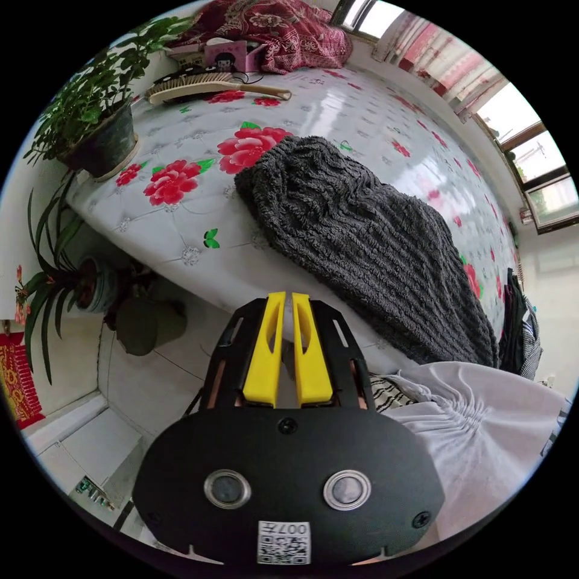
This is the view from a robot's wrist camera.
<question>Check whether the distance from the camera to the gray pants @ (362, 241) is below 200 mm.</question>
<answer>No</answer>
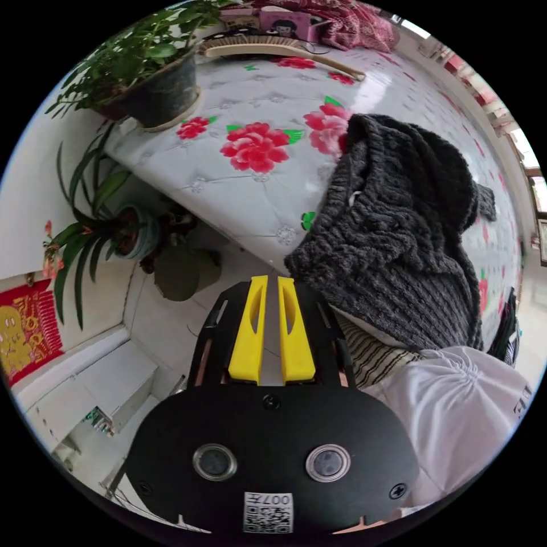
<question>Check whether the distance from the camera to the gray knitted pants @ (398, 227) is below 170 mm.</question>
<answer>No</answer>
